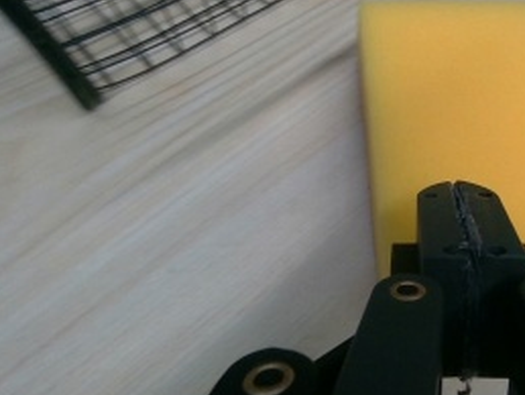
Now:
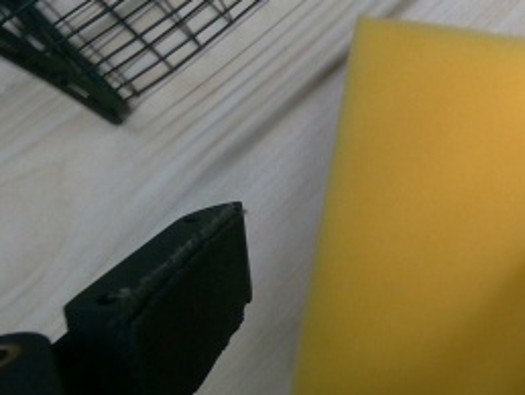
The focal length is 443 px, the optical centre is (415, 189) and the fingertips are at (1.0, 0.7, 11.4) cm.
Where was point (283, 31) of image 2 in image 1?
[262, 47]
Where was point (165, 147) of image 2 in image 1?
[131, 135]
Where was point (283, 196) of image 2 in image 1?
[258, 174]
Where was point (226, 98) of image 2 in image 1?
[199, 98]
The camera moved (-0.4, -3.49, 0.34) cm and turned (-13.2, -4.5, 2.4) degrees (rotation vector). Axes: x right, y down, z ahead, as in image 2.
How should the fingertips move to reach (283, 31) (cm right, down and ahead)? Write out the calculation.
Same point in image 1: (262, 47)
Lens distortion: small
Without the rotation = (262, 47) rotated by (13.2, 4.5, -2.4) degrees = (278, -65)
Disparity in y = -65 − 31 = -96 px
Pixels from centre = -65 − 189 = -254 px
Depth = (focal length × move down − pixels from centre × move ahead) / disparity = (443 × (-3.49) − (-254) × 0.34) / (-96) = (-1546.07 − (-86.36)) / (-96) = -1459.71 / (-96) = 15.2 cm
Right of the camera = (x − centre x) × depth / focal length = (283 − 415) × 15.2 / 443 = -4.5 cm
Down from the camera = (y − centre y) × depth / focal length = (31 − 189) × 15.2 / 443 = -5.4 cm
Offset = (right, down, depth) − fingertips = (-4.5, -5.4, 15.2) − (1.0, 0.7, 11.4) = (-5.5, -6.1, 3.8) cm
Is that point where the fingertips would close? no
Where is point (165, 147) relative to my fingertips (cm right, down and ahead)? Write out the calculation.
Same point in image 1: (131, 135)
Lens distortion: small
Without the rotation = (131, 135) rotated by (13.2, 4.5, -2.4) degrees = (161, 43)
Disparity in y = 43 − 147 = -104 px
Pixels from centre = 43 − 189 = -146 px
Depth = (focal length × move down − pixels from centre × move ahead) / disparity = (443 × (-3.49) − (-146) × 0.34) / (-104) = (-1546.07 − (-49.64)) / (-104) = -1496.43 / (-104) = 14.4 cm
Right of the camera = (x − centre x) × depth / focal length = (165 − 415) × 14.4 / 443 = -8.1 cm
Down from the camera = (y − centre y) × depth / focal length = (147 − 189) × 14.4 / 443 = -1.4 cm
Offset = (right, down, depth) − fingertips = (-8.1, -1.4, 14.4) − (1.0, 0.7, 11.4) = (-9.1, -2.1, 3.0) cm
Is that point where the fingertips would close? no
